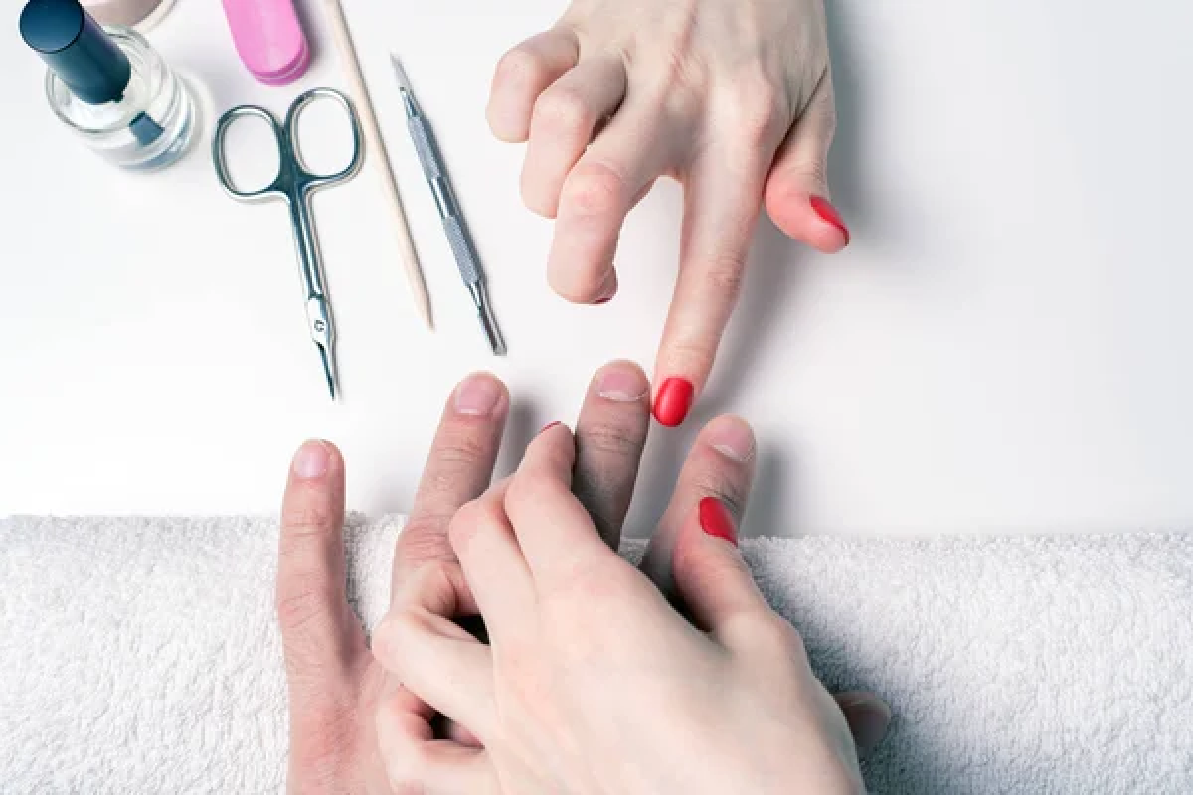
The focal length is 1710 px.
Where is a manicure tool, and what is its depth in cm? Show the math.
Pixel: (299, 203)
Edge pixels: (263, 108), (335, 398)
Size in the image = √((335 − 263)² + (398 − 108)²) = 299 px
True size ≈ 8.9 cm
Distance from the camera = focal length × true size ÷ size in the image = 1710 × 8.9 ÷ 299 = 50.9 cm
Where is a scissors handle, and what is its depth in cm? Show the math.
Pixel: (289, 150)
Edge pixels: (215, 163), (360, 136)
Size in the image = √((360 − 215)² + (163 − 136)²) = 147 px
True size ≈ 4.4 cm
Distance from the camera = focal length × true size ÷ size in the image = 1710 × 4.4 ÷ 147 = 51.2 cm
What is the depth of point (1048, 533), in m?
0.48
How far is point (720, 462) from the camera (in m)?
0.47
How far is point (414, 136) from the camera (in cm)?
51.5
